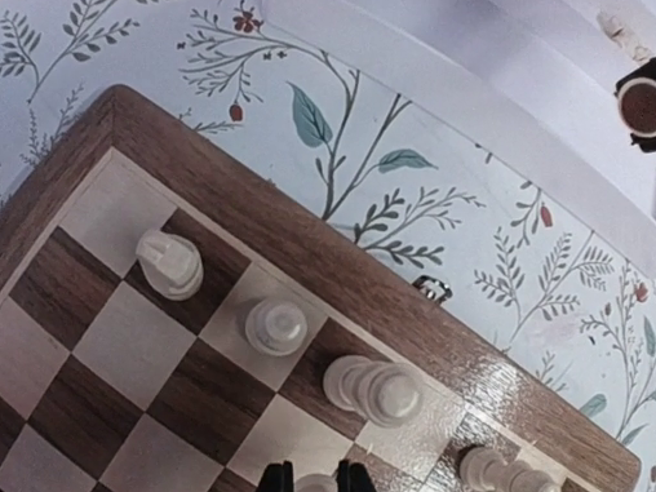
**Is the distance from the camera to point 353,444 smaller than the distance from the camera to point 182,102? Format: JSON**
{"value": true}

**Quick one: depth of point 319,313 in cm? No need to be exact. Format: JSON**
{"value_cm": 14}

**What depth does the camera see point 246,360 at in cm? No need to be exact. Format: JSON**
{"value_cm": 13}

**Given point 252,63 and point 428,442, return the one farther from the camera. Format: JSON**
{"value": "point 252,63"}

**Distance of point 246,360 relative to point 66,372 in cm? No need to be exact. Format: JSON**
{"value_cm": 6}

